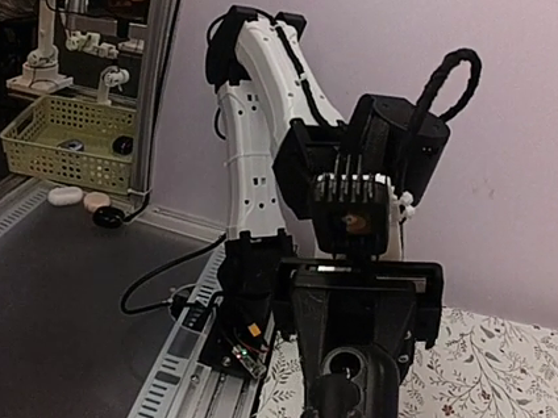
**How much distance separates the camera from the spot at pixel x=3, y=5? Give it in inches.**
About 99.6 inches.

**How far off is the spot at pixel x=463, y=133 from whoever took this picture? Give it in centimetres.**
About 65.5 centimetres.

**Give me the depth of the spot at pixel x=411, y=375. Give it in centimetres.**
About 57.8 centimetres.

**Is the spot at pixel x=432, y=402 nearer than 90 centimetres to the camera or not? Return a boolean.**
True

